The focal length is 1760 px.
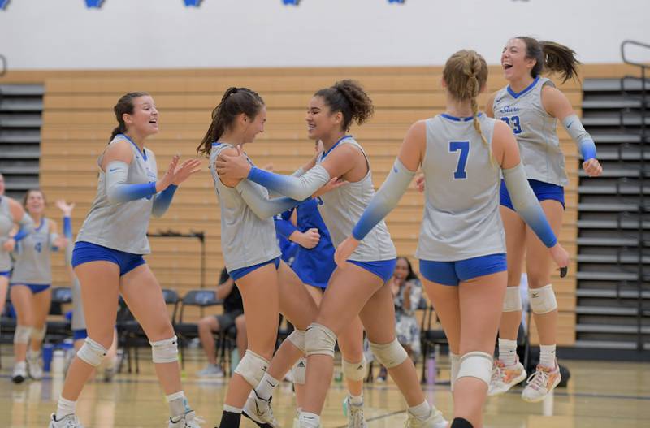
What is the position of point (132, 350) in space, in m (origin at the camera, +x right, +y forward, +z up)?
(-2.74, 25.02, -1.94)

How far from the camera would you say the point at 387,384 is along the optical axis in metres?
17.5

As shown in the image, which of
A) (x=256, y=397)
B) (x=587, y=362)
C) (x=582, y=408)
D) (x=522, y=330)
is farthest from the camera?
(x=587, y=362)

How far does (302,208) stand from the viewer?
11433 millimetres

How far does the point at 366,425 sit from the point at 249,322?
6.53 feet

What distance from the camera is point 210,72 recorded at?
25.4 m

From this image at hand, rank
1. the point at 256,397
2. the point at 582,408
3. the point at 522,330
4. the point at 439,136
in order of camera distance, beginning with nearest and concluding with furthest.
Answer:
1. the point at 439,136
2. the point at 256,397
3. the point at 582,408
4. the point at 522,330

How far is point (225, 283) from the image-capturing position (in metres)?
18.9

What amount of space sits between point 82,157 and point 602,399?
1258 cm

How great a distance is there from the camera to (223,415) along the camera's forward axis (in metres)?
8.54

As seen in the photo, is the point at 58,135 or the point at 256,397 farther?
the point at 58,135

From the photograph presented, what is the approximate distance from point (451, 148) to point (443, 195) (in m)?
0.22

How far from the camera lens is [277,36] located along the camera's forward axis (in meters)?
25.0

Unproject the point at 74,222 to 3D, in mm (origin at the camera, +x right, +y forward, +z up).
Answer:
(-3581, 25109, -116)

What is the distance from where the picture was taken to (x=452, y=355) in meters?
8.98

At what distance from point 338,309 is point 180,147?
1691cm

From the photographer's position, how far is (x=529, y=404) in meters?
14.3

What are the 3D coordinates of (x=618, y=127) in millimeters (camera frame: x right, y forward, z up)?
(3985, 23845, 1169)

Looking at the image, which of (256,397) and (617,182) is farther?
(617,182)

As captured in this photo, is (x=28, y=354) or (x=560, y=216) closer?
(x=560, y=216)

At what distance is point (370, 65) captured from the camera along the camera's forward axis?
972 inches

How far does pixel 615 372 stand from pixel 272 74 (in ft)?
24.6

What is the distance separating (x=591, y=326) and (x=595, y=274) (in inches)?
28.0
